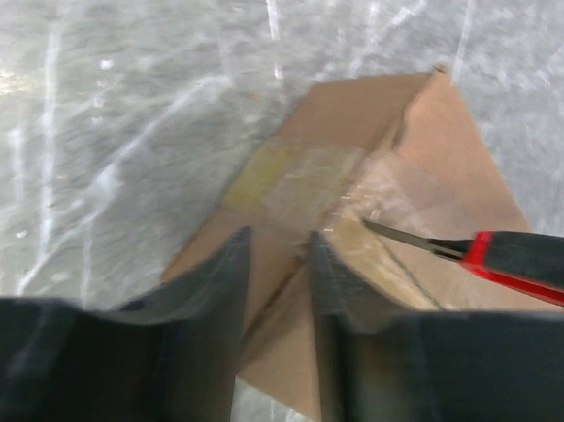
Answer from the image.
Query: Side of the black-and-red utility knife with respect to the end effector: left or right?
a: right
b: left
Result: a
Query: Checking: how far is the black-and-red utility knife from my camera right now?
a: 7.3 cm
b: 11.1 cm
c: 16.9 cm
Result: b
